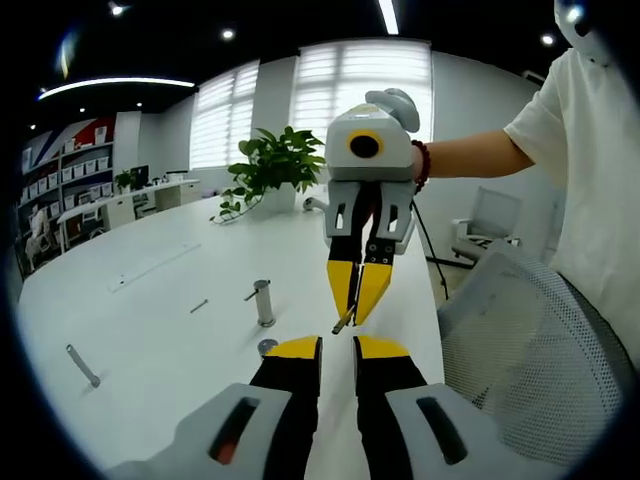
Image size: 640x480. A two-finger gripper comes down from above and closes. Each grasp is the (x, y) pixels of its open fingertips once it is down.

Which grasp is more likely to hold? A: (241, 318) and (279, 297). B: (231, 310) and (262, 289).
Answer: A

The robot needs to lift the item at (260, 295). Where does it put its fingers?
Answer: [[243, 301], [281, 310]]

